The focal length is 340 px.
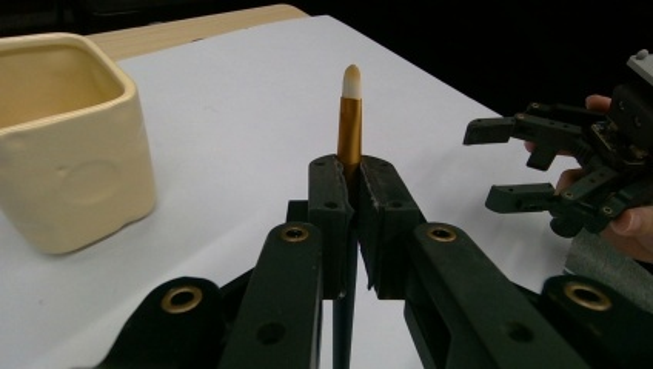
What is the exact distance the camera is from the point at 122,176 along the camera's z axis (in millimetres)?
208

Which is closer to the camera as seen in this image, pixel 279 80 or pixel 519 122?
pixel 519 122

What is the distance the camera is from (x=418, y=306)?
77 mm

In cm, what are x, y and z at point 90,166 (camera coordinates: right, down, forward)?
(-13.3, -1.0, 18.7)

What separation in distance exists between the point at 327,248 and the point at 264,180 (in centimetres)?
23.7

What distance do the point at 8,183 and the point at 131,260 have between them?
0.292 ft

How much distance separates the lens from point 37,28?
139.9 centimetres

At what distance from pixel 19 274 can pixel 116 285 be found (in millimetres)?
57

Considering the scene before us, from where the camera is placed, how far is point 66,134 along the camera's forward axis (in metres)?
0.166

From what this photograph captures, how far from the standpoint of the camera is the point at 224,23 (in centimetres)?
53.2

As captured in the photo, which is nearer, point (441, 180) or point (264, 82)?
point (441, 180)

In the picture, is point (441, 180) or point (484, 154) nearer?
point (441, 180)

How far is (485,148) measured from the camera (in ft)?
1.440

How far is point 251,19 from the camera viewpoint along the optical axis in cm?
56.5

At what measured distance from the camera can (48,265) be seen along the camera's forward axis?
0.712 feet

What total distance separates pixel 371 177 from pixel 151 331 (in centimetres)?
6.5

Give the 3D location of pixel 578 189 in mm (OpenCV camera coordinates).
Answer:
(174, 4, 229)
